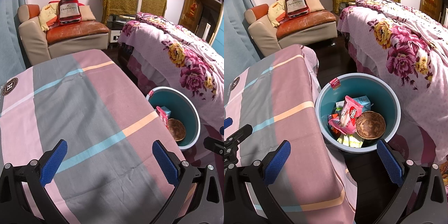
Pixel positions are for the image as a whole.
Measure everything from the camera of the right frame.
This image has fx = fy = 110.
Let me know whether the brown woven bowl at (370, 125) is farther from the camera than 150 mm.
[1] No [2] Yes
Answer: [2] Yes
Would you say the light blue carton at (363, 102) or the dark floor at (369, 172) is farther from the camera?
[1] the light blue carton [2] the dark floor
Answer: [2] the dark floor
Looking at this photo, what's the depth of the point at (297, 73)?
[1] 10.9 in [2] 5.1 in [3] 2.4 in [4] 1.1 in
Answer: [1] 10.9 in
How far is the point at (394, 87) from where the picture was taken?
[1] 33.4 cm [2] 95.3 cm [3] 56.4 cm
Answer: [1] 33.4 cm
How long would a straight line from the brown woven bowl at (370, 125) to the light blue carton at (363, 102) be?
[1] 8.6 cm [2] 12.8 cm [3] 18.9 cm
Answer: [1] 8.6 cm
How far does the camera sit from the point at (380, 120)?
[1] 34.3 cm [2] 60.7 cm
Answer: [1] 34.3 cm
